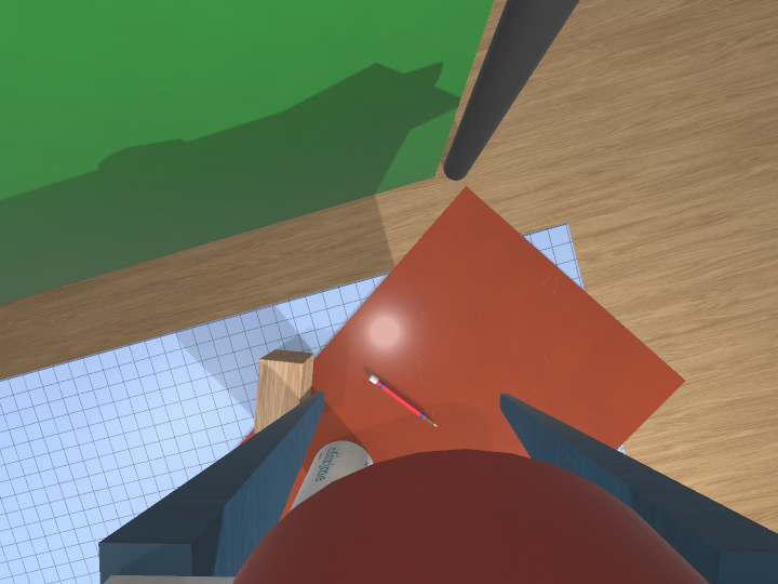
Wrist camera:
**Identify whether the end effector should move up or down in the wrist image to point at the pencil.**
down

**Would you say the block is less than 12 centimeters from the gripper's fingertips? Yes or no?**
no

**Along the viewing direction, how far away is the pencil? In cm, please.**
36.3

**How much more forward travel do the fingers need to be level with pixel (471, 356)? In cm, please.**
21.4

